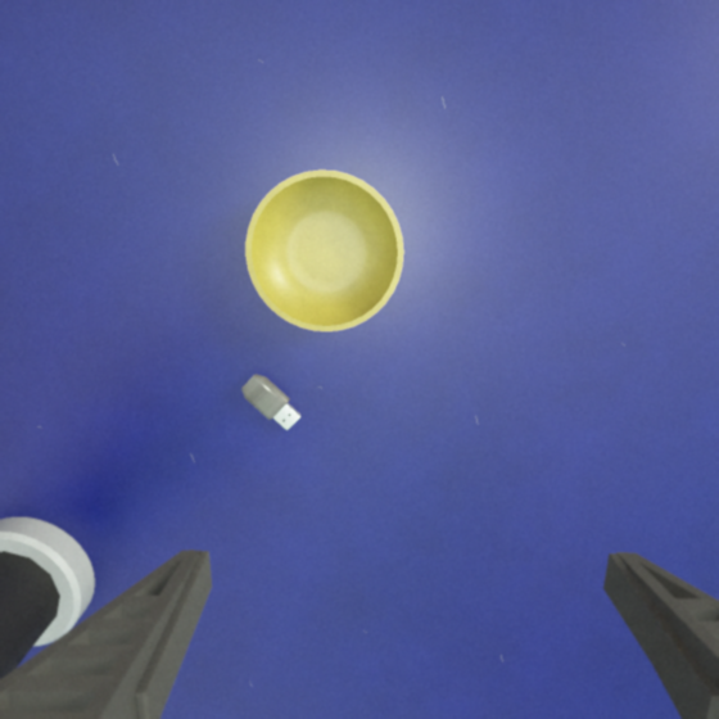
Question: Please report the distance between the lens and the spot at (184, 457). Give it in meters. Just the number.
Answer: 0.332

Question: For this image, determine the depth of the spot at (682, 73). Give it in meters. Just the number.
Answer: 0.268

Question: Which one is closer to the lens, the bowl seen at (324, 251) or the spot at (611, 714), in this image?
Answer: bowl seen at (324, 251)

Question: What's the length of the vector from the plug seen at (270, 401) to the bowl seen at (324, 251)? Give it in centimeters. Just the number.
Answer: 9.6

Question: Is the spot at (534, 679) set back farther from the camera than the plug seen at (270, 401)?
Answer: Yes.

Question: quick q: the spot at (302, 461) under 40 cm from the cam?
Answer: Yes.

